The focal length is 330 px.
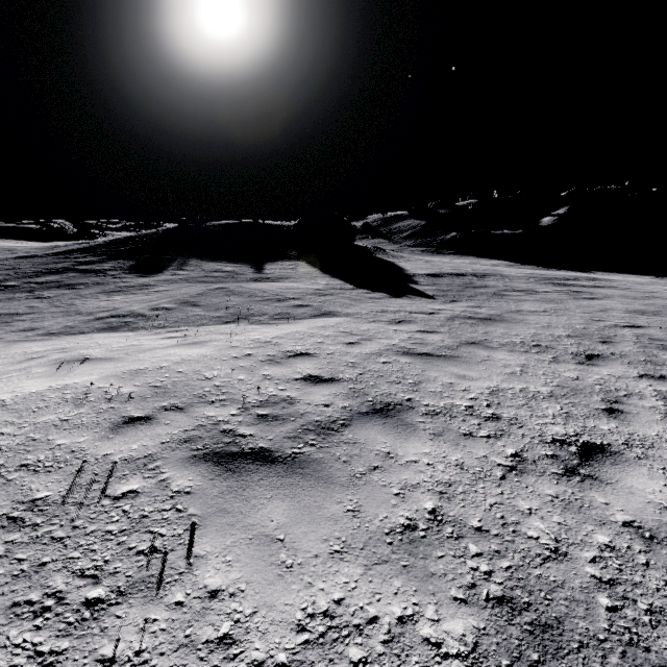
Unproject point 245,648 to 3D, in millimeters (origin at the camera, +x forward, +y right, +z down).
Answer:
(1676, -443, 1584)

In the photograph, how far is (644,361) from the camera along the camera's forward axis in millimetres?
6500

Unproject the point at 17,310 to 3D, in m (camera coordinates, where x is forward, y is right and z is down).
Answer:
(11.86, -11.25, -0.83)

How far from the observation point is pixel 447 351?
21.7 ft

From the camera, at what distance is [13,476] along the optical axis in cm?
266

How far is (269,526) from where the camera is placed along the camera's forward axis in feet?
7.89

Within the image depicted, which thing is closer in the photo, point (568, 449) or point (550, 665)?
point (550, 665)

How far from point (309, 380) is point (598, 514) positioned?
3.38 m

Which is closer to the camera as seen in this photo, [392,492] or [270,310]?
[392,492]

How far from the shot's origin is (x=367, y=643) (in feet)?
5.73

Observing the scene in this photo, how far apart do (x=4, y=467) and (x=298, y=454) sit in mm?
2418

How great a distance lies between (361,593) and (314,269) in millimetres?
18034

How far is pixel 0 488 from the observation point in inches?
99.9

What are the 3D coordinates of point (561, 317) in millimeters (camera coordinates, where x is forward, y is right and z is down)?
(9891, 6753, -479)

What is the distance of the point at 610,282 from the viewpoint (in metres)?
19.3

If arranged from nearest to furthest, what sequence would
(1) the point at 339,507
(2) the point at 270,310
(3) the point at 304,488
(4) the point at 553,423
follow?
(1) the point at 339,507 < (3) the point at 304,488 < (4) the point at 553,423 < (2) the point at 270,310

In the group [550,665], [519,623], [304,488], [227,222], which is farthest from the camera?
[227,222]

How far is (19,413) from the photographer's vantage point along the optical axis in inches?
138

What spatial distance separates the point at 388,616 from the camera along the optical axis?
188 centimetres

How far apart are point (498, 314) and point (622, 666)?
31.0ft

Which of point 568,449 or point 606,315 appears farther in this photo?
point 606,315

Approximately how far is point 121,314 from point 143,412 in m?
7.80

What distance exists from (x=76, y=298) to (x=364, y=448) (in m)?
14.5
